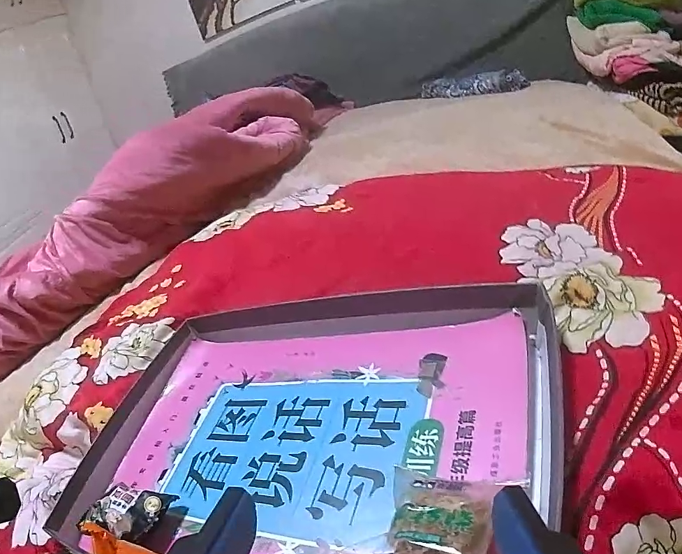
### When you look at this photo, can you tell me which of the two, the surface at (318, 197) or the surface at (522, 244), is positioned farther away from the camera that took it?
The surface at (318, 197).

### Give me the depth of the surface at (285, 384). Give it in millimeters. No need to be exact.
294 mm.

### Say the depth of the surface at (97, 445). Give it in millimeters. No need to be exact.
268 mm.

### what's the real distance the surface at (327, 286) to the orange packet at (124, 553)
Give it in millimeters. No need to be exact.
300 mm.

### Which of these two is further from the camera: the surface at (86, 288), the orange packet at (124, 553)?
The surface at (86, 288).

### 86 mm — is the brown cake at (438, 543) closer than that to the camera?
Nope.

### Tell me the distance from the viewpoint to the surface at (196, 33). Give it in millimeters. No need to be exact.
2182 mm.

